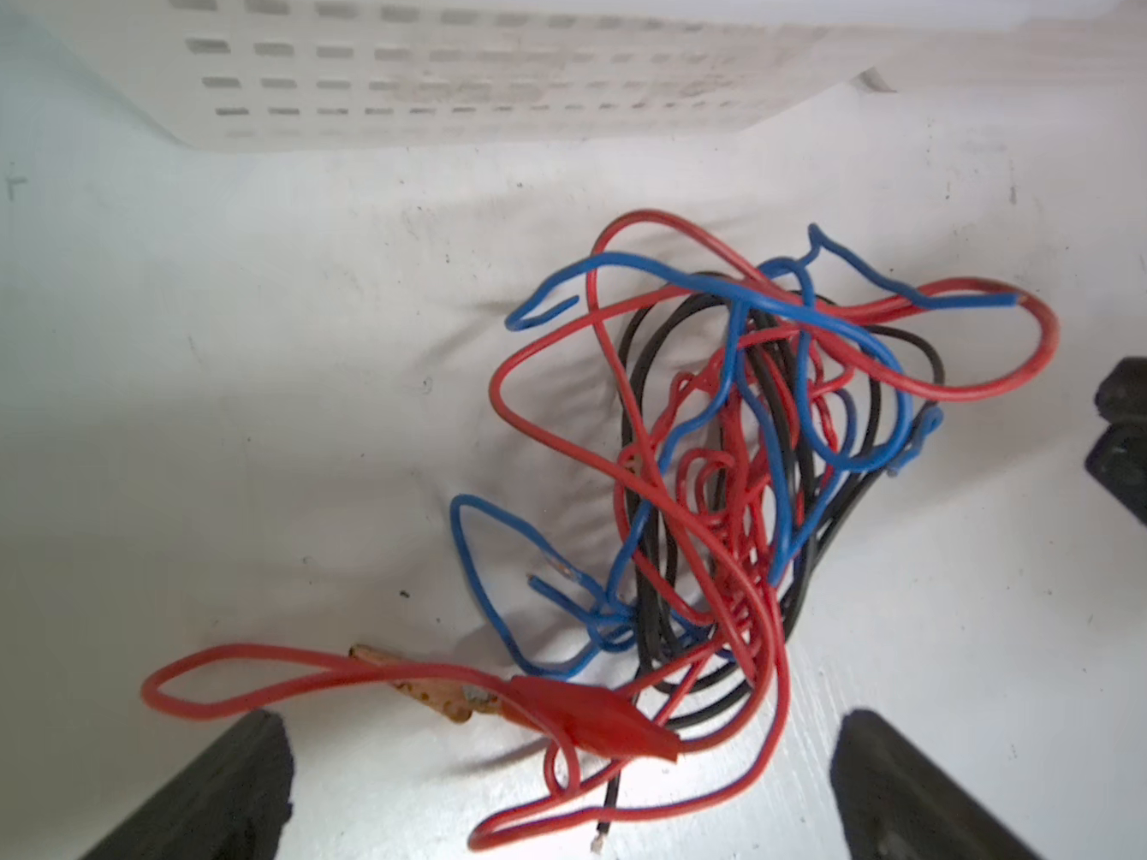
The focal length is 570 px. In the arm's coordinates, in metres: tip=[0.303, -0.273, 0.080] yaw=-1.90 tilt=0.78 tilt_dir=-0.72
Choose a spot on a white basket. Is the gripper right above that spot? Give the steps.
White basket: at (283, 27)
Spot straight below the gripper: (492, 695)
Gap right in the image ≈ -0.051 m
Gap up in the image ≈ 0.110 m
Image right, in the arm's axes = (cos(yaw), sin(yaw)) = (cos(-1.90), sin(-1.90)) = (-0.323, -0.946)
Image up, in the arm's axes = (-sin(yaw), cos(yaw)) = (0.946, -0.323)
Move = gap right × image right + gap up × image up = -0.051 × (-0.323, -0.946) + 0.110 × (0.946, -0.323) = (0.121, 0.013) m
Goal = tip + move = (0.303, -0.273) + (0.121, 0.013) = (0.424, -0.260) m
Length of the move = √(0.121² + 0.013²) = 0.122 m
Lined up (within 0.02 m)? 0.122 ≥ 0.02, so no
